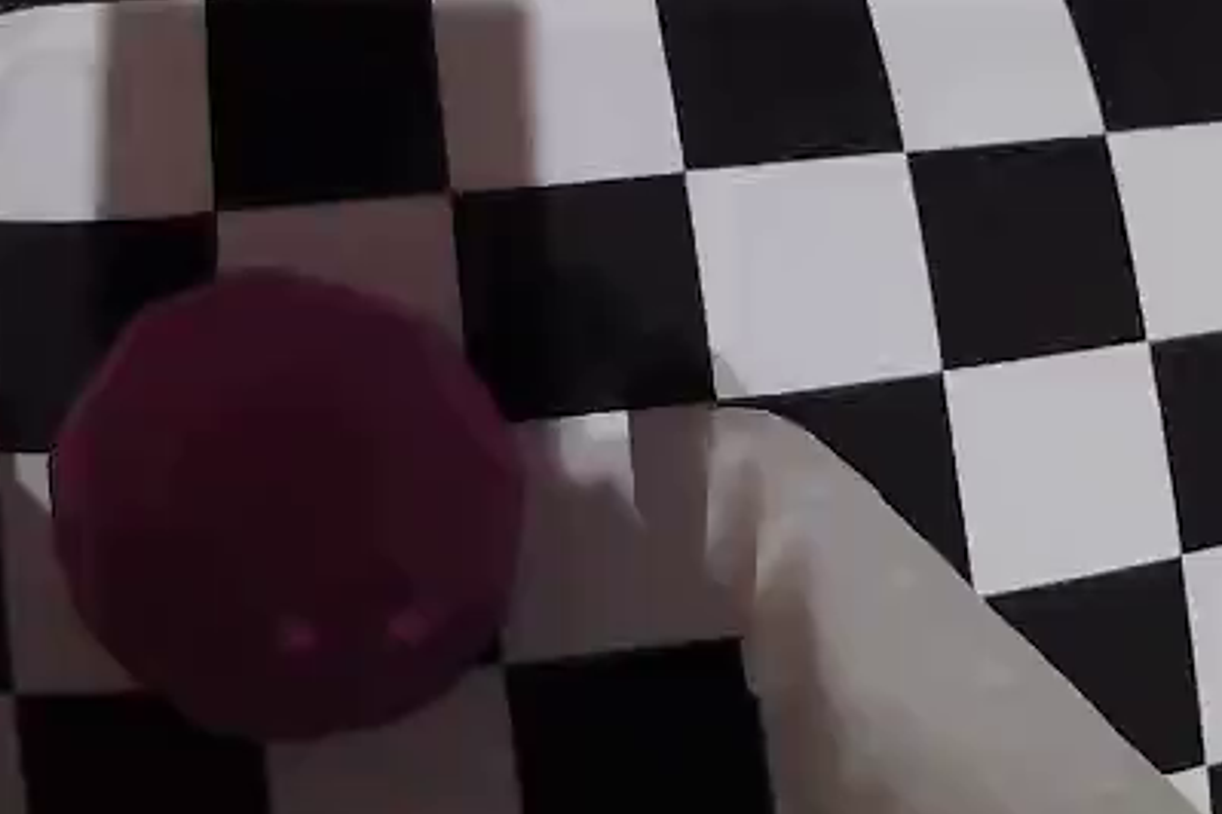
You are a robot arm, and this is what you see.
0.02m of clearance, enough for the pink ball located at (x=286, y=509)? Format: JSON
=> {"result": false}
